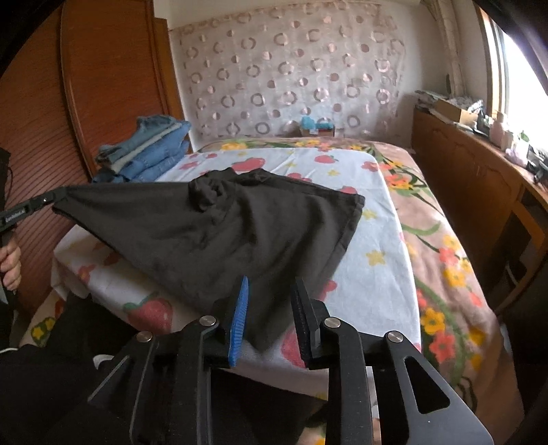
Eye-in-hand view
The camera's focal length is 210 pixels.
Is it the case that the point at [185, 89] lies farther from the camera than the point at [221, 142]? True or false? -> true
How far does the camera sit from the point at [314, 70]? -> 1.57 m
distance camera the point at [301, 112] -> 1.89 m
